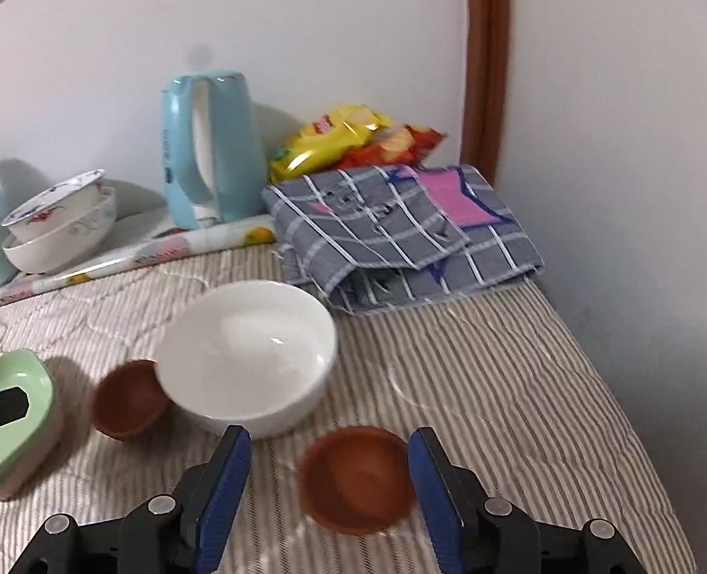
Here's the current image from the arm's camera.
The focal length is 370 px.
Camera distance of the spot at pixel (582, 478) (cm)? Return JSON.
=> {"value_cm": 20.9}
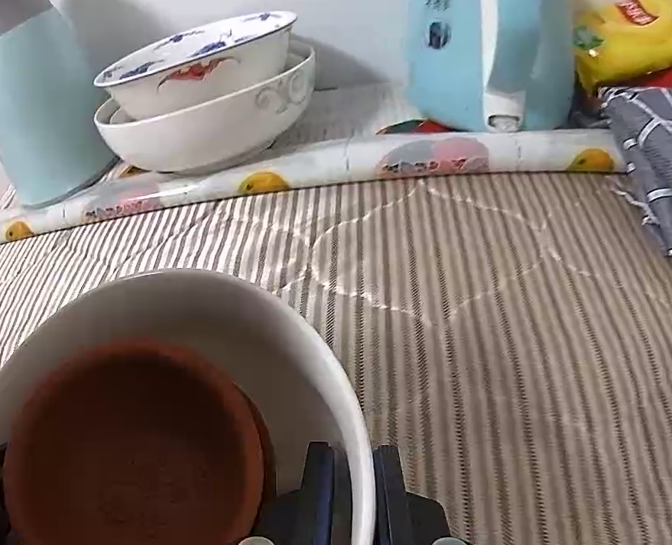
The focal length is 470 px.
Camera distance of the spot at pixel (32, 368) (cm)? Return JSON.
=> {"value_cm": 12.2}
